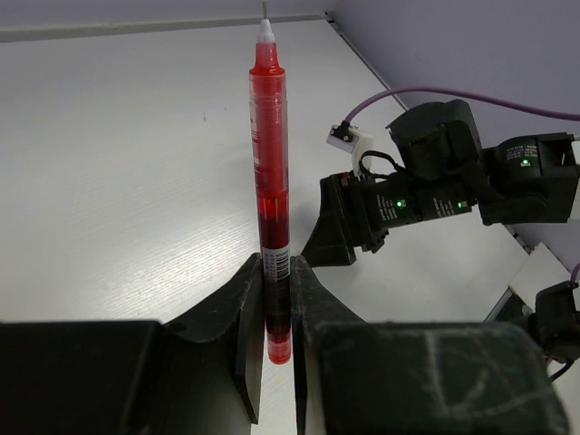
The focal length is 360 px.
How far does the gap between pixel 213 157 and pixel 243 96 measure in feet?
0.487

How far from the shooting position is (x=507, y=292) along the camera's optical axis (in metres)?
0.632

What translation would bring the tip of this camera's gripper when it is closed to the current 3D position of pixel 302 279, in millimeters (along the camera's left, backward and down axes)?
(-9, 39, 2)

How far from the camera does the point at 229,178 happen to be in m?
0.503

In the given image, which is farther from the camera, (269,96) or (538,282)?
(538,282)

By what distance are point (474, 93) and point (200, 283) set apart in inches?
23.86

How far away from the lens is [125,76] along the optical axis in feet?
1.685

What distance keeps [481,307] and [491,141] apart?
363 mm

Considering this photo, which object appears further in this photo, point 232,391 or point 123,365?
point 232,391

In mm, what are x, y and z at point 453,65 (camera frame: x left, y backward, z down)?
(-337, -737, -329)

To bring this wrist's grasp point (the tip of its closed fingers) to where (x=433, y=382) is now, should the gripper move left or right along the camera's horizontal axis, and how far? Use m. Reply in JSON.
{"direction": "right", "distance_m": 0.018}

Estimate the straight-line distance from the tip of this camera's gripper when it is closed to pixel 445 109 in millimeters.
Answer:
262

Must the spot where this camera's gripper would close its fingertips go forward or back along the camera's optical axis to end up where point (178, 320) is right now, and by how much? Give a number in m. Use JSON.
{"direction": "back", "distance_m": 0.069}

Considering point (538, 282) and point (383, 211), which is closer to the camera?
point (383, 211)

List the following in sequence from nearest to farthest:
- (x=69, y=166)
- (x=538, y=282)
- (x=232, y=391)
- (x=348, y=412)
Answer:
(x=348, y=412) < (x=232, y=391) < (x=69, y=166) < (x=538, y=282)

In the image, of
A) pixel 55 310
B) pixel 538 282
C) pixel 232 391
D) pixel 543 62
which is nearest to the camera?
pixel 232 391

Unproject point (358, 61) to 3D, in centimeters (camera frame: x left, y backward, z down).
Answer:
(-15.0, -80.3, -36.8)

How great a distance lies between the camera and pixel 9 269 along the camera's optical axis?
1.126 feet

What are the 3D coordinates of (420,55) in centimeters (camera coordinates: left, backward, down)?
(-28.3, -77.6, -36.8)

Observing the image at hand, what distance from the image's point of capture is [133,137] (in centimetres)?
47.1

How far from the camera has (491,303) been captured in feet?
1.978

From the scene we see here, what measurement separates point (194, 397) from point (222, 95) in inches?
22.83

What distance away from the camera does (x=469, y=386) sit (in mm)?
30

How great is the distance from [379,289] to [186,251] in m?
0.278

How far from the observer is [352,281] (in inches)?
19.90

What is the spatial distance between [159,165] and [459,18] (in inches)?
25.48

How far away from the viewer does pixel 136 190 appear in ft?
1.433
